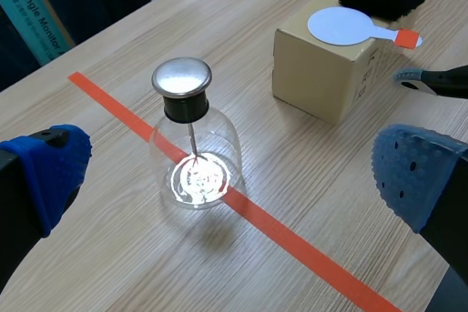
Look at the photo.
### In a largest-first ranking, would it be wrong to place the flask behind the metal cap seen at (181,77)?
yes

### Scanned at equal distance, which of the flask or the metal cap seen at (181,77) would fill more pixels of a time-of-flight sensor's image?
the flask

